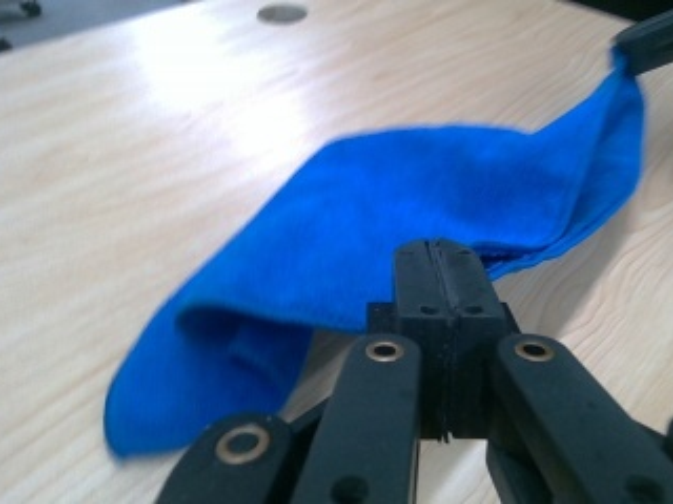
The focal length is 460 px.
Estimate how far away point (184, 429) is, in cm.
17.4
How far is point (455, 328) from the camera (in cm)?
7.9
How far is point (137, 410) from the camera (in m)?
0.176
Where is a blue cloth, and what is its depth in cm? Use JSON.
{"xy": [512, 192], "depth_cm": 24.5}
